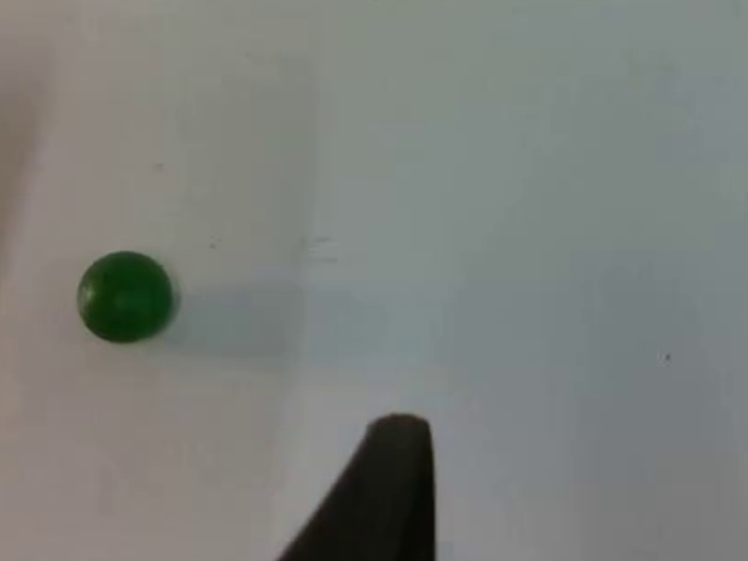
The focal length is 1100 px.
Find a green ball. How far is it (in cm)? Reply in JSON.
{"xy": [126, 298], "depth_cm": 52.5}
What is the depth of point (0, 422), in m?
0.533
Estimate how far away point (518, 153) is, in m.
0.596
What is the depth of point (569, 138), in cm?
59.8
